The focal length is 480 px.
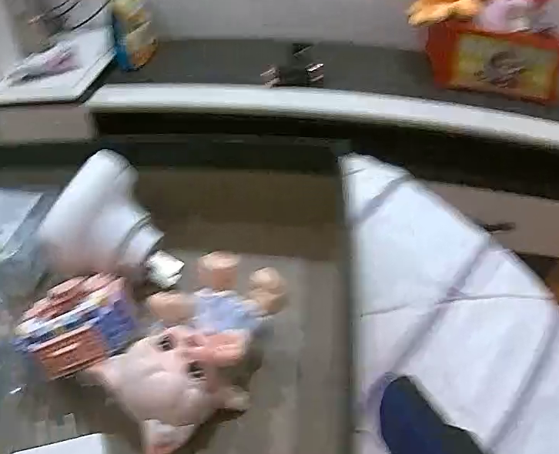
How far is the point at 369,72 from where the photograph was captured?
107.3 cm

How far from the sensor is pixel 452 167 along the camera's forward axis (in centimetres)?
100.0

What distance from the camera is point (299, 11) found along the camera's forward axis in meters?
1.171

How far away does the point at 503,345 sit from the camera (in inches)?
8.30

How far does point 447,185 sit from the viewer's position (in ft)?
3.336

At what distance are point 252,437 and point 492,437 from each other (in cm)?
10.6

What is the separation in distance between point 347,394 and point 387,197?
16.1 cm

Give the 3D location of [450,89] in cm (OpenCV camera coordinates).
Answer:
(41.2, -31.7, 103.5)

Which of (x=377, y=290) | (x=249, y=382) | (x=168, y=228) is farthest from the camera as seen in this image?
(x=168, y=228)

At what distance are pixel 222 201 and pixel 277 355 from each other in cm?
8.9

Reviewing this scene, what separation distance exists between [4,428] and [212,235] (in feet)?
0.482

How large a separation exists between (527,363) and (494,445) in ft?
0.155

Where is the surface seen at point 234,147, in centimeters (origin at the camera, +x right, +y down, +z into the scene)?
(-2.2, -4.0, 23.7)

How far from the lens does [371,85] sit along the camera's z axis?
102.9cm

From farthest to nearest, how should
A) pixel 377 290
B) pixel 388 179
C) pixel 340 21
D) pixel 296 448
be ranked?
pixel 340 21
pixel 388 179
pixel 377 290
pixel 296 448

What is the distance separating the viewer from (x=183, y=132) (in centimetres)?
102.3

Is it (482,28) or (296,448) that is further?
(482,28)

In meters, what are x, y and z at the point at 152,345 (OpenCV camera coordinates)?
(-0.047, 0.044, 0.168)

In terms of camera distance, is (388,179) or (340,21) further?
(340,21)

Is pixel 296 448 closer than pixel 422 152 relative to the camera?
Yes

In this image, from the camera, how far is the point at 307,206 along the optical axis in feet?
0.819

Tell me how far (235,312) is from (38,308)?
9.1 centimetres

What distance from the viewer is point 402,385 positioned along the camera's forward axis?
0.343 feet
